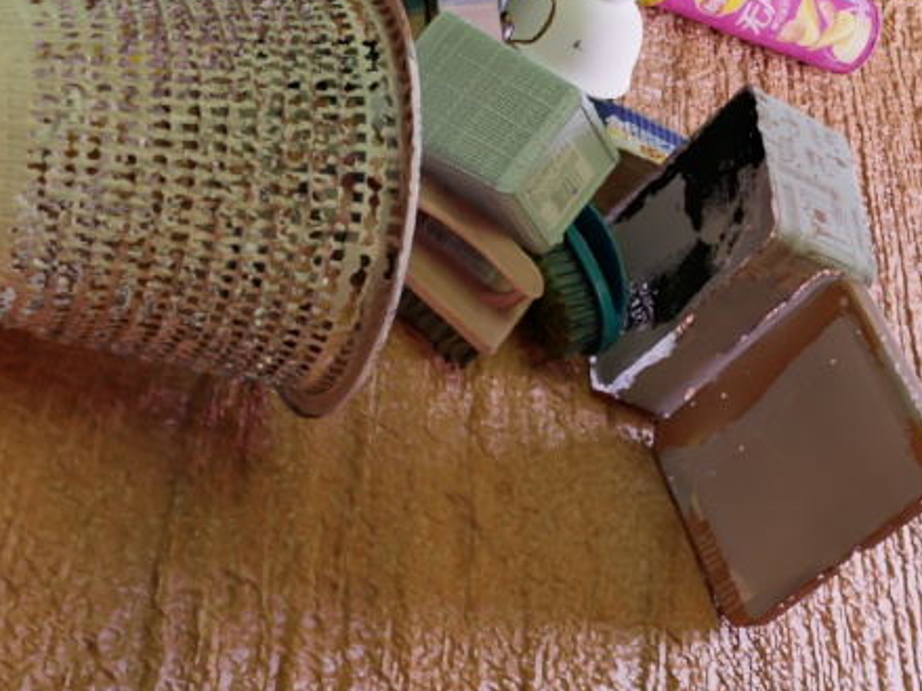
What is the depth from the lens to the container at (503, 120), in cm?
109.7
